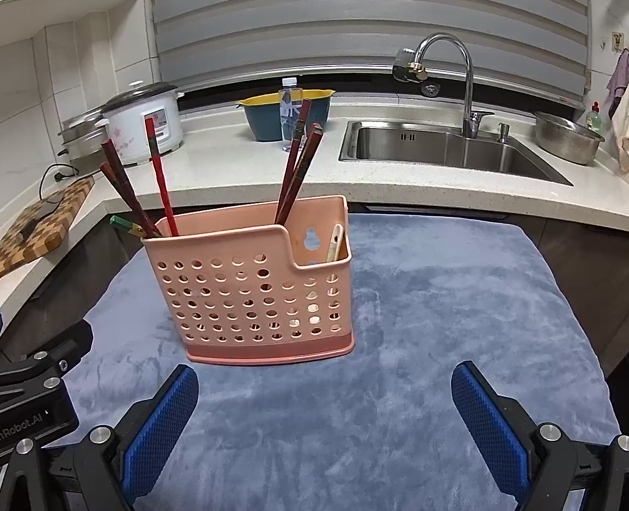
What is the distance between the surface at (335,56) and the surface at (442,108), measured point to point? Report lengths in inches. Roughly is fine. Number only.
16

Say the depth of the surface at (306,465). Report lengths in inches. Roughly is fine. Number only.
9

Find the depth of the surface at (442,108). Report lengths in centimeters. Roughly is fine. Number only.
94

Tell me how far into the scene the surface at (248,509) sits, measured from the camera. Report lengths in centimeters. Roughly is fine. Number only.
19

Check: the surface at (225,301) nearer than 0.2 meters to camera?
nope

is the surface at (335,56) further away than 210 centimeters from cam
nope

